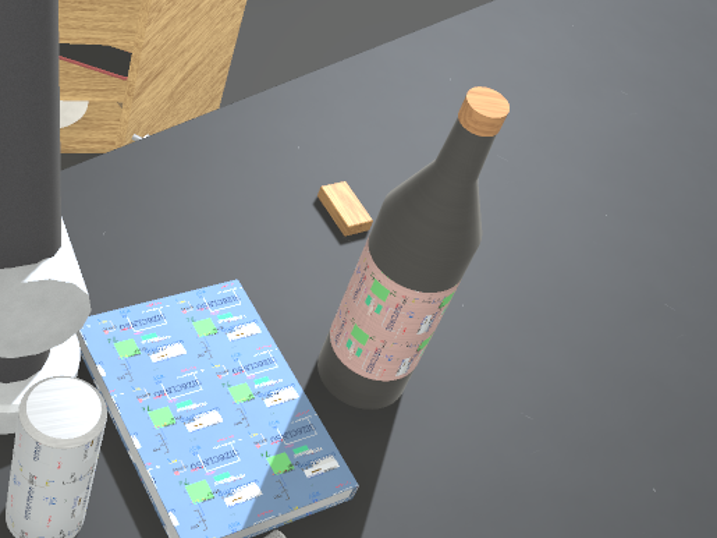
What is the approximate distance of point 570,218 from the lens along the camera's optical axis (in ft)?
3.914

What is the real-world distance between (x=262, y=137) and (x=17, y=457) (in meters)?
0.480

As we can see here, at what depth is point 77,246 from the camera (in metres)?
0.994

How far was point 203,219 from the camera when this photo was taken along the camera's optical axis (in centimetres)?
105.4

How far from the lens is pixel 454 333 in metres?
1.047

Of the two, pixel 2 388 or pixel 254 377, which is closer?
pixel 2 388

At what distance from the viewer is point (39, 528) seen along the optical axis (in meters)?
0.790

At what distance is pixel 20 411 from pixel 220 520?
0.182 metres

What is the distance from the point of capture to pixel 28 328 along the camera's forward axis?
2.585 ft

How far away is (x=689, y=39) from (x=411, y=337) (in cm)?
77.0

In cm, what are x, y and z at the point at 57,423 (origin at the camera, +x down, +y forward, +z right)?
(9.3, 72.6, -18.2)

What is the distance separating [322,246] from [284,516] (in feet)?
0.936

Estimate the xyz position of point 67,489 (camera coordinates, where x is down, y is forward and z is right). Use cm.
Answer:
(14.0, 76.0, -18.4)

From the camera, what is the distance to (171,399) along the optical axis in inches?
35.33

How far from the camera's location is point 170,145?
3.618 feet

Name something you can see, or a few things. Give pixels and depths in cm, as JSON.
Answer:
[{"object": "book", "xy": [212, 418], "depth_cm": 89.6}, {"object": "bottle", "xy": [411, 264], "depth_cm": 84.0}, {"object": "block", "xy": [344, 208], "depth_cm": 109.2}]
